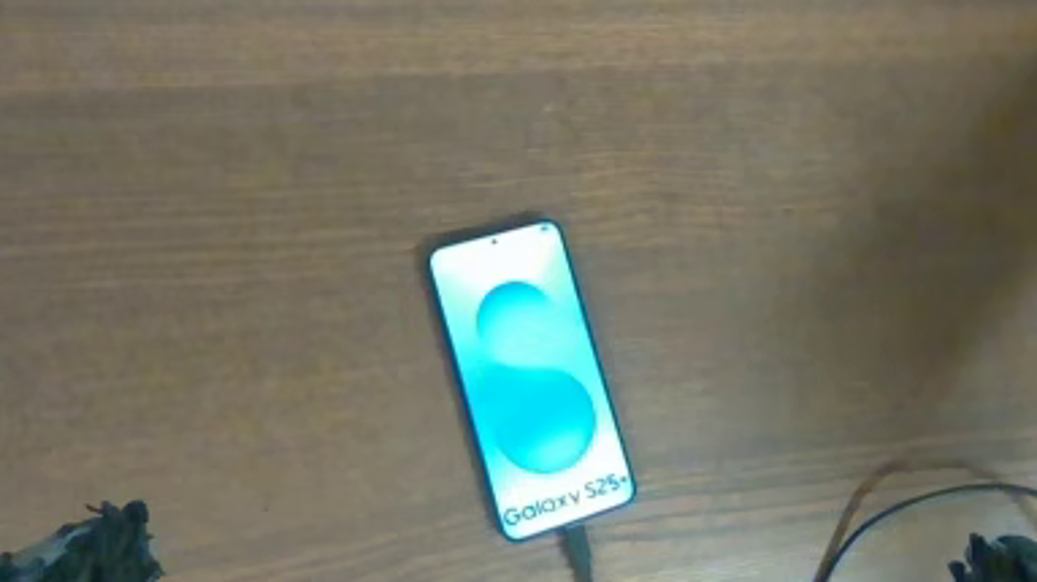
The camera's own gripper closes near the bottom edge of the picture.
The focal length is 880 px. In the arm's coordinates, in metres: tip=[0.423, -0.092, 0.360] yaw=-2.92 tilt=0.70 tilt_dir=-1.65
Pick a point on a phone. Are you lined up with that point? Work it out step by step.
Phone: pixel (550, 450)
Where the gripper would land, going straight down: (391, 474)
Gap right in the picture ≈ 0.081 m
Gap up in the picture ≈ 0.013 m
Picture right, in the arm's axes = (cos(yaw), sin(yaw)) = (cos(-2.92), sin(-2.92)) = (-0.976, -0.220)
Picture up, in the arm's axes = (-sin(yaw), cos(yaw)) = (0.220, -0.976)
Move = gap right · picture right + gap up · picture up = 0.081 · (-0.976, -0.220) + 0.013 · (0.220, -0.976) = (-0.076, -0.031) m
Target = tip + move = (0.423, -0.092) + (-0.076, -0.031) = (0.347, -0.123) m
Length of the move = √((-0.076)² + (-0.031)²) = 0.082 m
Lined up (within 0.02 m)? 0.082 ≥ 0.02, so no
